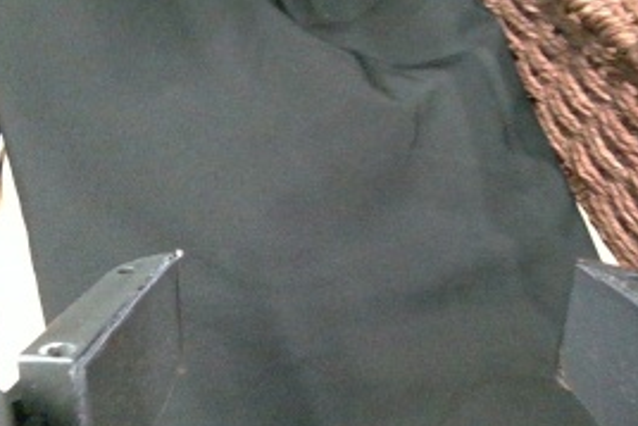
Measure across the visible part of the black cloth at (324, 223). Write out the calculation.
Real span ~ 19.9 cm
Edges: (37, 267), (565, 188)
Apparent span = sqrt((565 - 37)**2 + (267 - 188)**2) = 534 px
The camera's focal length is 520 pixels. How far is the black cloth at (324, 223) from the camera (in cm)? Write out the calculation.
Depth = focal length * real span / apparent span = 520 * 19.9 / 534 = 19.4 cm
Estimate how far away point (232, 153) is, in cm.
19.3
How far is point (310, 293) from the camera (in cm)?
17.4
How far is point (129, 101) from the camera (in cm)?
20.5
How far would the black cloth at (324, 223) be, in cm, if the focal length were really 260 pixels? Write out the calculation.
Depth = focal length * real span / apparent span = 260 * 19.9 / 534 = 9.7 cm
